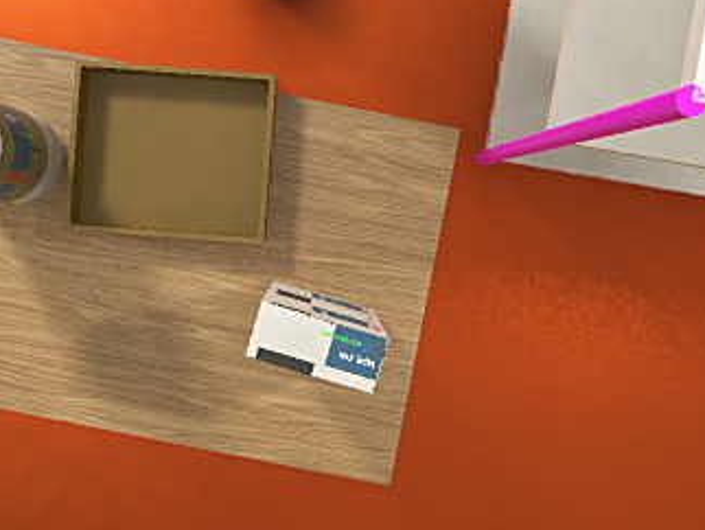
> What's the camera depth reading for the tray located at (169, 152), in mm?
762
> Distance of the spot at (517, 29) from the lens, in mm?
758
> Distance of the spot at (33, 152) from the lens, in mm?
685
> How far is the tray located at (169, 152) away from the spot at (255, 209), in mm?
83
> In this photo, does the spot at (491, 42) lie less than 2000mm from the point the shot was taken from? Yes or no?
Yes
> If I'm looking through this camera, how far away is the spot at (193, 467), in mm?
786
> how far apart the spot at (33, 152) and the spot at (598, 169)
Report lengths in mm.
437
> How far does the camera sit from the spot at (255, 209), in mm?
768
